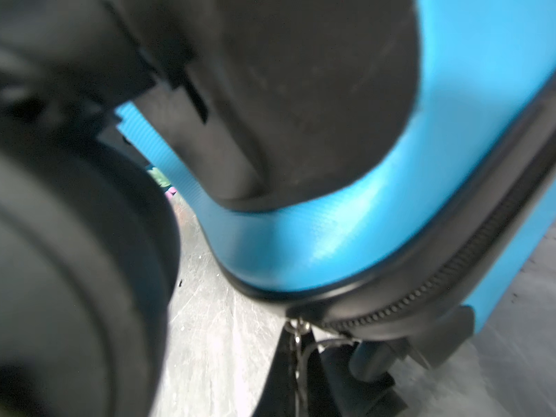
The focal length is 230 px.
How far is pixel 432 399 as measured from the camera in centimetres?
14.3

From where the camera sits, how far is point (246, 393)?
0.722ft

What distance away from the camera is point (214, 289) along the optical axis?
0.33m

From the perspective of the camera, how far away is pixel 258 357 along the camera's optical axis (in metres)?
0.23

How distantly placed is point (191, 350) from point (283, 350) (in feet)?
0.87

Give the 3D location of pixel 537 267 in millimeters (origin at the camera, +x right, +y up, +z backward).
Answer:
(175, -38, -145)

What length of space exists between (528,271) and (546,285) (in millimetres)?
11

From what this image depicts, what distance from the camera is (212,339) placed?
0.924 feet

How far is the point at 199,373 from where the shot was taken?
26.5 cm

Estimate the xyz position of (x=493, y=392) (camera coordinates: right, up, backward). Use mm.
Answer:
(125, -101, -129)

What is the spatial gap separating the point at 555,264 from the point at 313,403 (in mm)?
192

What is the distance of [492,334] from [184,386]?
288 millimetres

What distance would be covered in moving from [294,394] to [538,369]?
16.0cm

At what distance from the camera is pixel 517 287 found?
14.6cm

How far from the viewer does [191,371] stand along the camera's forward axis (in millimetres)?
273

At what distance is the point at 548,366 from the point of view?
0.12m

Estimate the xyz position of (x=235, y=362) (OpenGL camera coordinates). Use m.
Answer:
(-0.042, -0.146, -0.246)

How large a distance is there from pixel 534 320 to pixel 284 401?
0.17 meters
